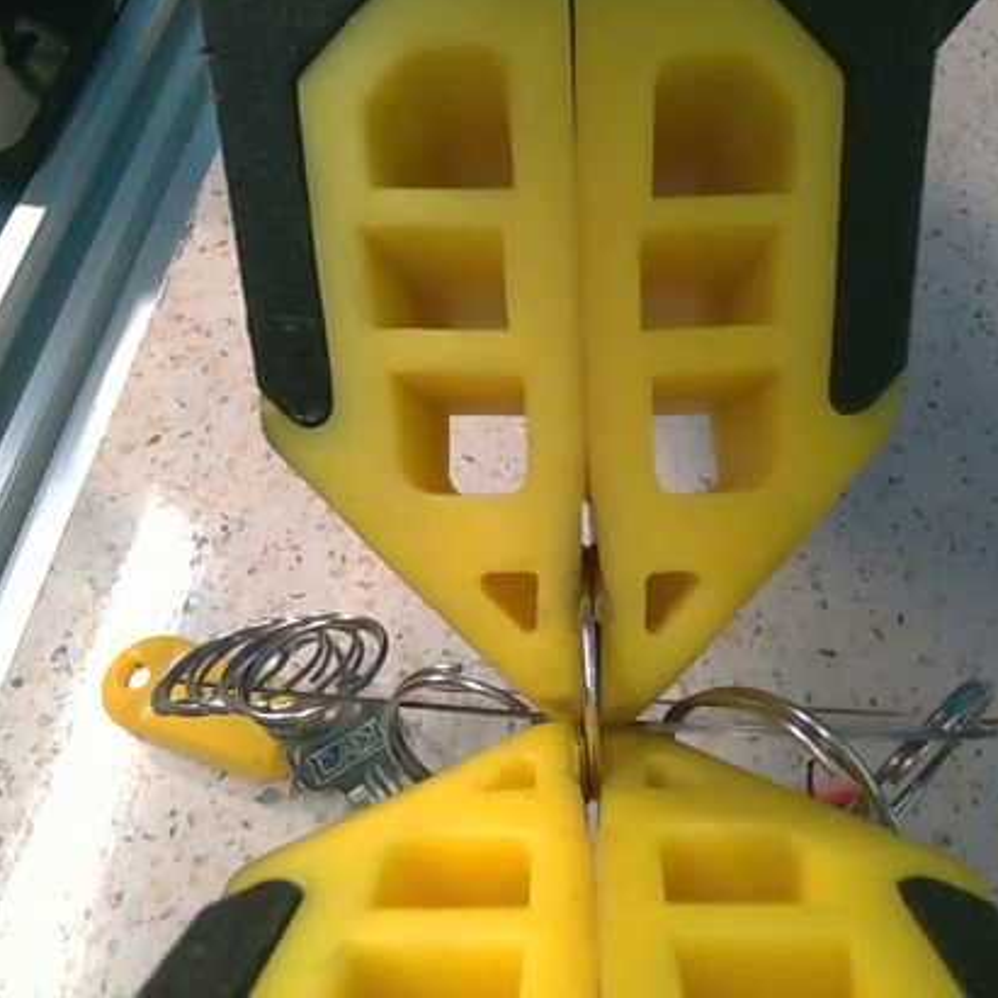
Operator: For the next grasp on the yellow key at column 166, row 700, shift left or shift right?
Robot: That's left.
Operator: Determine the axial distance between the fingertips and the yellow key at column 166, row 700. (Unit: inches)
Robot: 3 in more.
